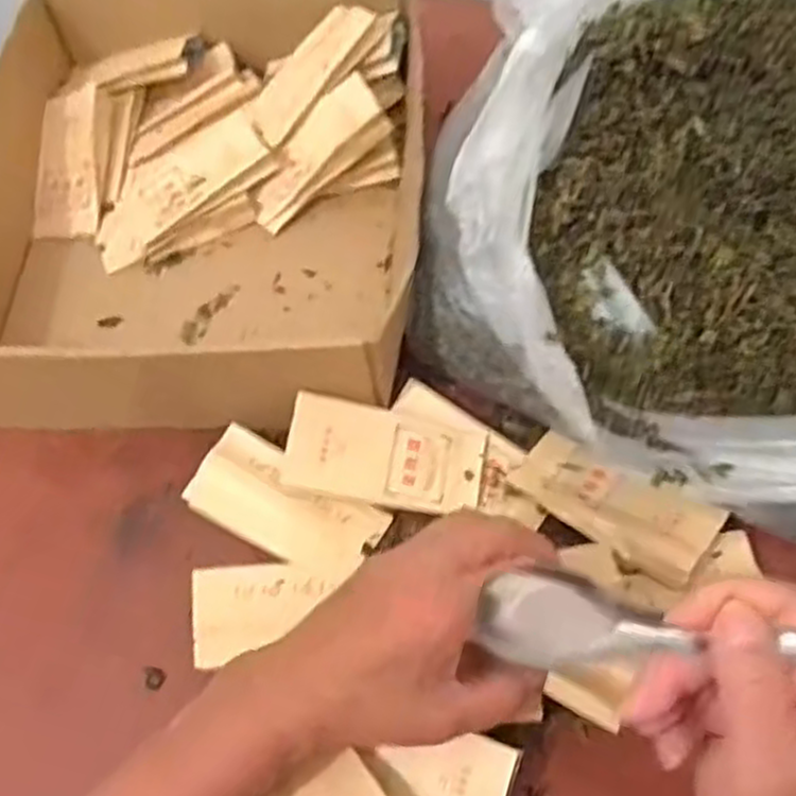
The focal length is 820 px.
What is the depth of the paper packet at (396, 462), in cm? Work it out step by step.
Edge pixels: (287, 439), (482, 479)
Actual size ≈ 11.2 cm
Apparent size = √((482 - 287)² + (479 - 439)²) = 199 px
Depth = focal length × actual size / apparent size = 820 × 11.2 / 199 = 46.2 cm
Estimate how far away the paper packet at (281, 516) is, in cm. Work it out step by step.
Edge pixels: (200, 462), (363, 559)
Actual size ≈ 10.7 cm
Apparent size = √((363 - 200)² + (559 - 462)²) = 190 px
Depth = focal length × actual size / apparent size = 820 × 10.7 / 190 = 46.2 cm
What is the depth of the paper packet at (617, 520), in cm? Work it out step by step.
Edge pixels: (521, 462), (709, 556)
Actual size ≈ 11.5 cm
Apparent size = √((709 - 521)² + (556 - 462)²) = 210 px
Depth = focal length × actual size / apparent size = 820 × 11.5 / 210 = 44.9 cm
